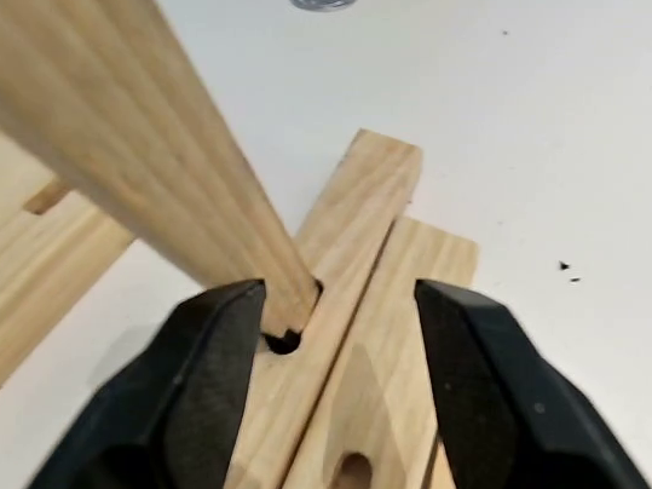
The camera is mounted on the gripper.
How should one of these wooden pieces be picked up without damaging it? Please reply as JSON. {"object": "wooden piece", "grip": "hold it by its flat opposite sides", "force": "firm but gentle", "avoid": "denting the edges or squeezing around the holes"}
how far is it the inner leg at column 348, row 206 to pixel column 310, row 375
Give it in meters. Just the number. 0.08
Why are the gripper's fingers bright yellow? The gripper's fingers are actually black, not yellow.
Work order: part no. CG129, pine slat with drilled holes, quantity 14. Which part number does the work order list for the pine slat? The work order lists part number CG129 for the pine slat.
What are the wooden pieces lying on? A white surface
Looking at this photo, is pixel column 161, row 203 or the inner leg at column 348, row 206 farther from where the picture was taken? inner leg at column 348, row 206
